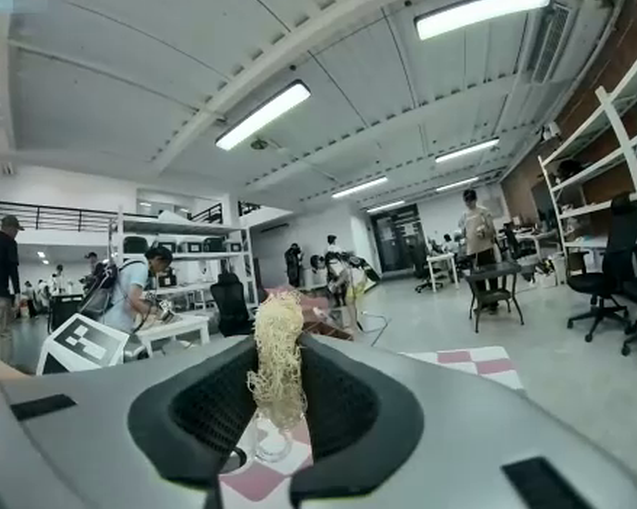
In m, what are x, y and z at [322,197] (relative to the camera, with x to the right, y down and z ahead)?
(0.122, -1.347, 5.148)

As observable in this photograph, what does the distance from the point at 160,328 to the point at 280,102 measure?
7.090ft

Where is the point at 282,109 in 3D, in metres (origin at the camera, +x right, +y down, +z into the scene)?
(-0.303, -1.341, 1.748)

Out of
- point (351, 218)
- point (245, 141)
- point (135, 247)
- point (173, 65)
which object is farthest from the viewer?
point (351, 218)

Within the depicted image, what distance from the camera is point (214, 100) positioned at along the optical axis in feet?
5.62

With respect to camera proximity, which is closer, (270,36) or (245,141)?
(270,36)

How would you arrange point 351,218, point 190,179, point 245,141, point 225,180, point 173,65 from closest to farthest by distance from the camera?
1. point 173,65
2. point 245,141
3. point 190,179
4. point 225,180
5. point 351,218

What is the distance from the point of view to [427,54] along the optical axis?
5.478 ft

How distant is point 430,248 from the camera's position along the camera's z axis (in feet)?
17.68

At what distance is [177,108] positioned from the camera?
5.681 ft

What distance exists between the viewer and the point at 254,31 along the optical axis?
116.5 centimetres

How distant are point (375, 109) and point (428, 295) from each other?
12.195ft

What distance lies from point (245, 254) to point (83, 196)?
6.96 metres

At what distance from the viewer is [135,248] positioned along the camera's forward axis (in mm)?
2022

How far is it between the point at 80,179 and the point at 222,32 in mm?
7804

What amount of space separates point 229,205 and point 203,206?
438.7 centimetres

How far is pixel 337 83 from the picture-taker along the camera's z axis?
1.98 m

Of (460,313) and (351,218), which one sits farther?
(351,218)

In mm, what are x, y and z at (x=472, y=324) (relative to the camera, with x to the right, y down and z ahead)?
(1932, 895, 2523)

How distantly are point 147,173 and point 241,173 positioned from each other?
65.05 inches

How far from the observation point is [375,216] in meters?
5.80

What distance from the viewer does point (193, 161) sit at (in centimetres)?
288.4

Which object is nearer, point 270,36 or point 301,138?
point 270,36
